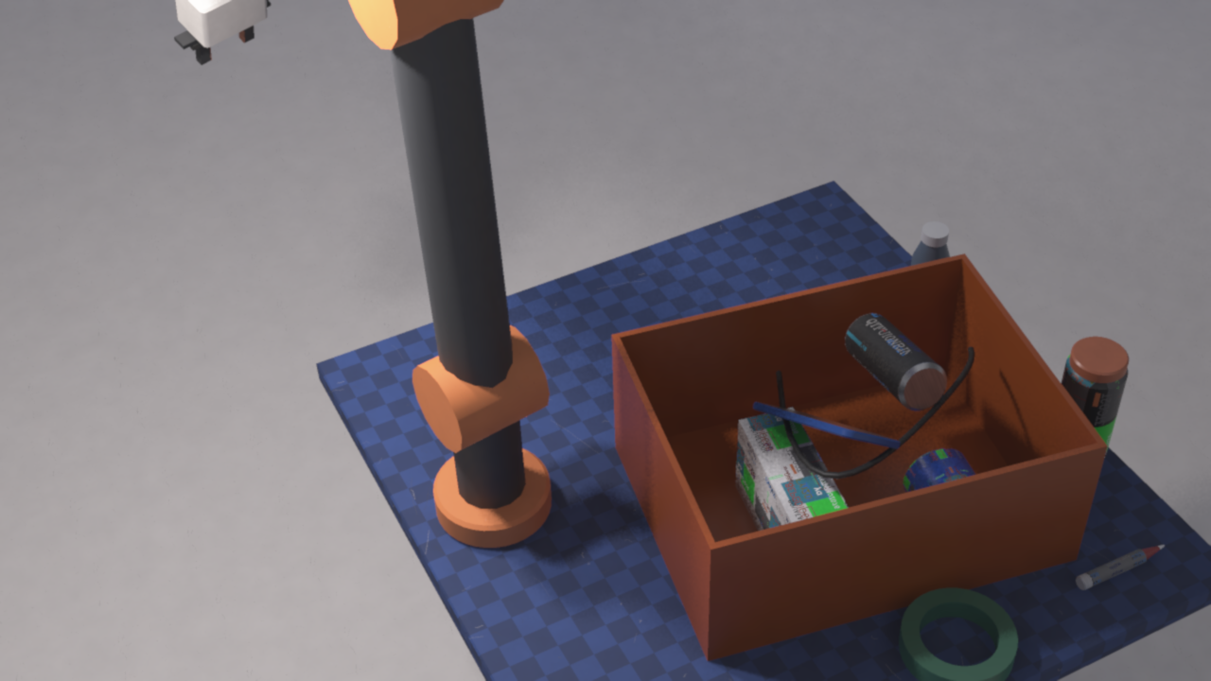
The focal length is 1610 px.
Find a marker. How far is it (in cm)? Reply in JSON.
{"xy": [1115, 567], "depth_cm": 161.6}
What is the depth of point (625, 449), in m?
1.72
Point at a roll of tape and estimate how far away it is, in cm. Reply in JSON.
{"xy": [967, 610], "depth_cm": 158.2}
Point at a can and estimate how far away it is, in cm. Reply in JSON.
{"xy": [896, 362], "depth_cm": 160.2}
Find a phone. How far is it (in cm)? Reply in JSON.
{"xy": [827, 425], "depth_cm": 153.1}
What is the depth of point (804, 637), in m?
1.58
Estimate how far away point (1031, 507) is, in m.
1.56
